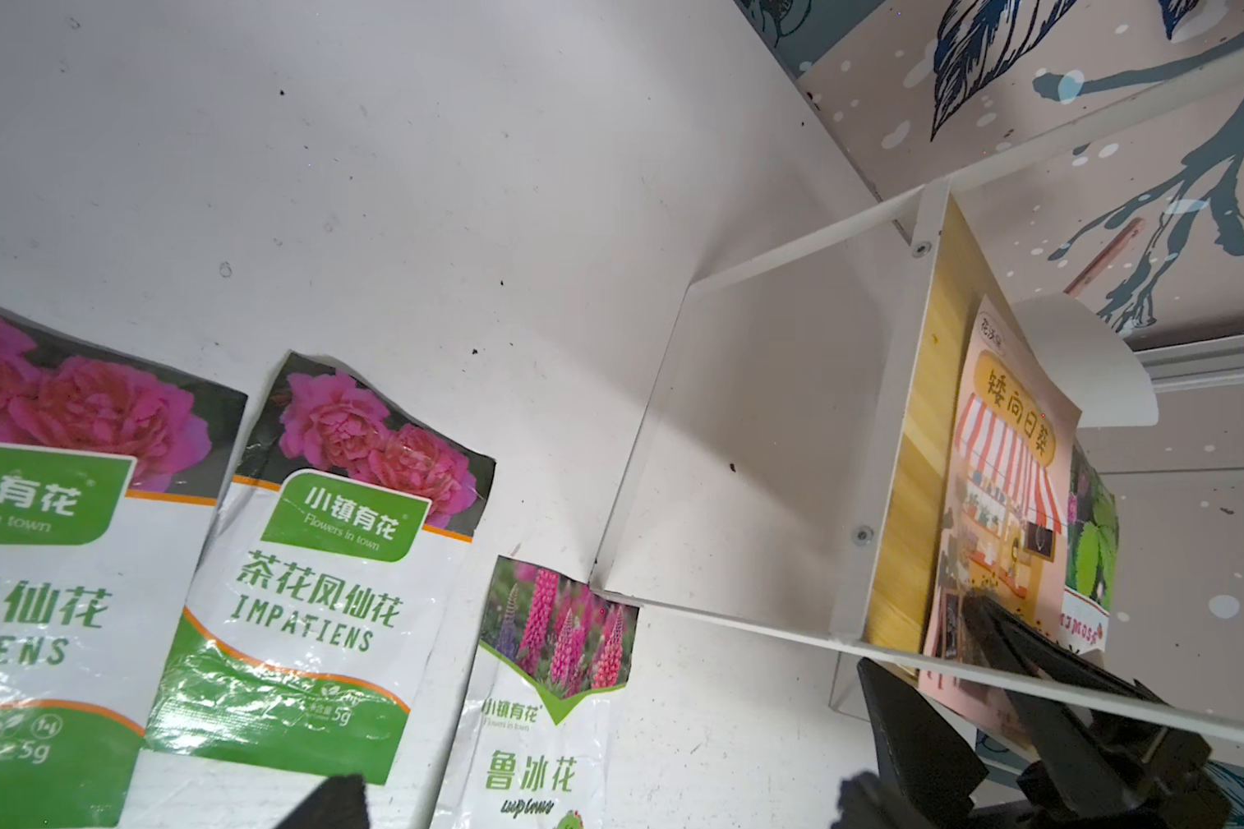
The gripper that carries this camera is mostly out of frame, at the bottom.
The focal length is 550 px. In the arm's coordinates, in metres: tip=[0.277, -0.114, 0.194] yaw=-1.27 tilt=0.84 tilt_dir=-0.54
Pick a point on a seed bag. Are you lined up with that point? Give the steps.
Seed bag: pixel (1010, 477)
Spot straight below the gripper: (332, 630)
Offset right in the picture: about 0.266 m
Offset up in the picture: about 0.060 m
Picture right, in the arm's axes = (cos(yaw), sin(yaw)) = (cos(-1.27), sin(-1.27)) = (0.296, -0.955)
Picture up, in the arm's axes = (-sin(yaw), cos(yaw)) = (0.955, 0.296)
Move = offset right * picture right + offset up * picture up = 0.266 * (0.296, -0.955) + 0.060 * (0.955, 0.296) = (0.136, -0.236) m
Goal = tip + move = (0.277, -0.114) + (0.136, -0.236) = (0.413, -0.350) m
Distance to move = sqrt(0.136^2 + (-0.236)^2) = 0.272 m
Lined up (within 0.02 m)? 0.272 >= 0.02, so no
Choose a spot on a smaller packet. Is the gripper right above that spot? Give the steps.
Smaller packet: pixel (549, 734)
Spot straight below the gripper: (332, 630)
Offset right in the picture: about 0.105 m
Offset up in the picture: about -0.065 m
Picture right, in the arm's axes = (cos(yaw), sin(yaw)) = (cos(-1.27), sin(-1.27)) = (0.296, -0.955)
Picture up, in the arm's axes = (-sin(yaw), cos(yaw)) = (0.955, 0.296)
Move = offset right * picture right + offset up * picture up = 0.105 * (0.296, -0.955) + (-0.065) * (0.955, 0.296) = (-0.031, -0.120) m
Goal = tip + move = (0.277, -0.114) + (-0.031, -0.120) = (0.246, -0.234) m
Distance to move = sqrt((-0.031)^2 + (-0.120)^2) = 0.124 m
Lined up (within 0.02 m)? 0.124 >= 0.02, so no
